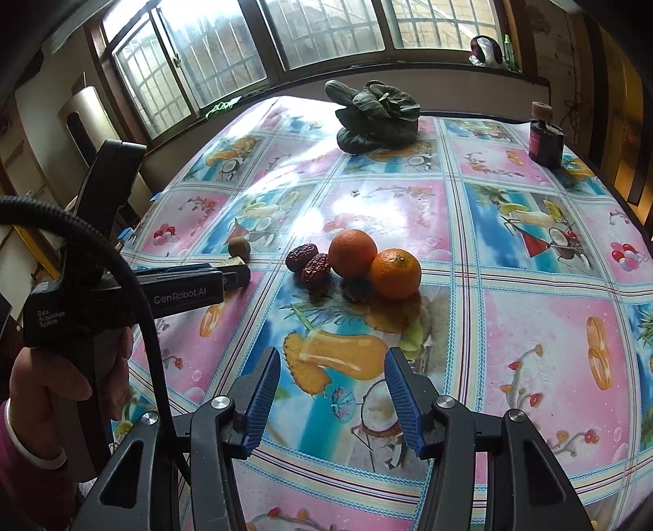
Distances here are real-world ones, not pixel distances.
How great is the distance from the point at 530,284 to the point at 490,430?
12.9cm

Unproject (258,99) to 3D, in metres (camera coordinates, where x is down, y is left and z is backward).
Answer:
(-1.009, 0.368, -1.015)

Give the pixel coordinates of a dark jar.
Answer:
[545,141]

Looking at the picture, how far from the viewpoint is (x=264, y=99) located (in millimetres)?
1012

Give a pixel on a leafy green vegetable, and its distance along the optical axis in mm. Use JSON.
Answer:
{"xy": [376, 117], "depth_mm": 300}

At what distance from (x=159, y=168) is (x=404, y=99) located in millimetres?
1914

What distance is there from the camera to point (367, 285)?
17.9 cm

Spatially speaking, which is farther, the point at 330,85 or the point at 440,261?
the point at 330,85

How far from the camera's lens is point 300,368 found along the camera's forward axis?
15.3cm

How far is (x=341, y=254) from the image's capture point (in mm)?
170

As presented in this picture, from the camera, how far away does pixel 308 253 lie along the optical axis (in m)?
0.195

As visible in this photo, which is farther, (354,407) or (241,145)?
(241,145)

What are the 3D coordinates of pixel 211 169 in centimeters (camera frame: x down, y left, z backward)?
(-21.0, 20.4, -36.7)

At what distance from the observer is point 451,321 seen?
5.67 inches

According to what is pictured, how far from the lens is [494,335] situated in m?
0.129

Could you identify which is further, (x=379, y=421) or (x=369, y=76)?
(x=369, y=76)

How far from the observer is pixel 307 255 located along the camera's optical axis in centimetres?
19.4

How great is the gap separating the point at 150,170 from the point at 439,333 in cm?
221.3

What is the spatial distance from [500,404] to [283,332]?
0.481 feet
